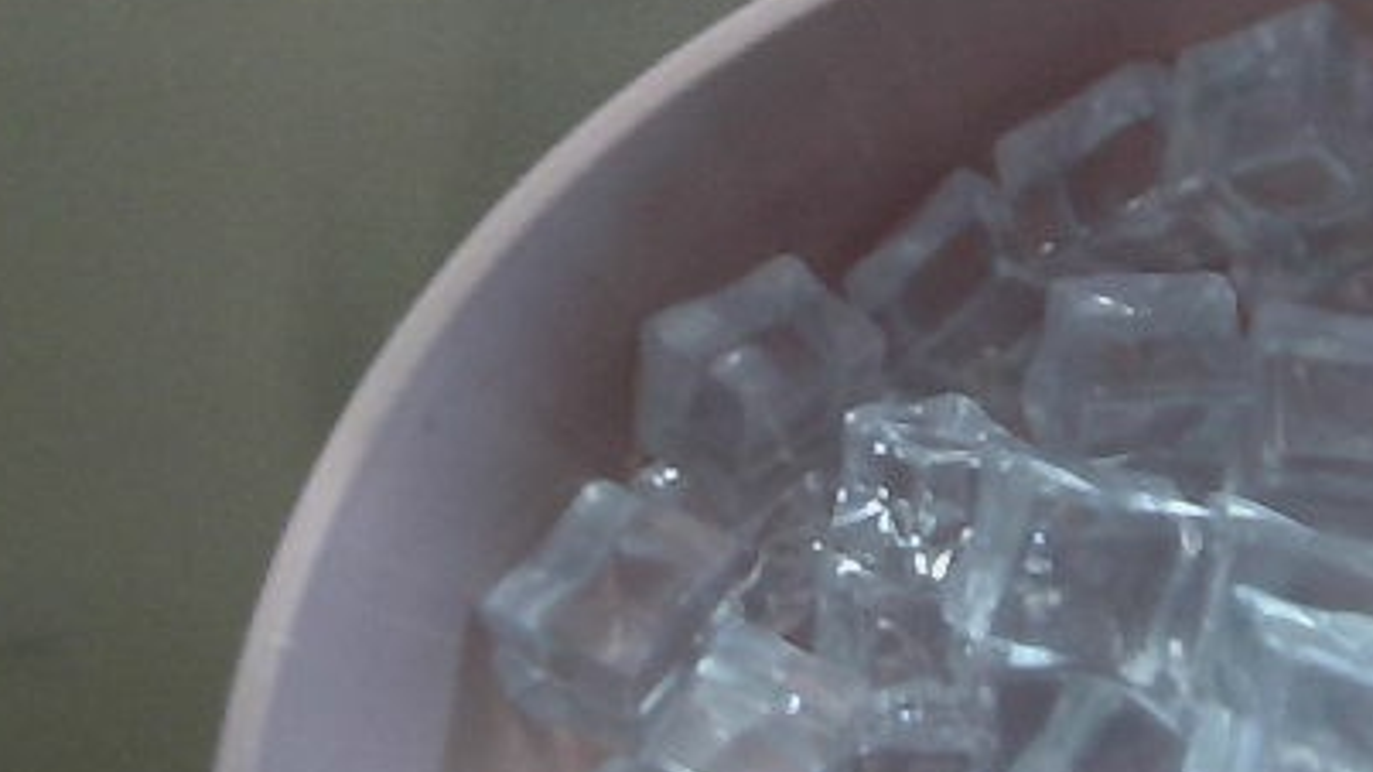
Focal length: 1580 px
With the gripper opened to 0.01 meters, will the ice near (x=595, y=619) fit between the fingers?
No.

From where this photo was taken, how far away is the ice near (x=595, y=619), in meters?
0.189 meters.

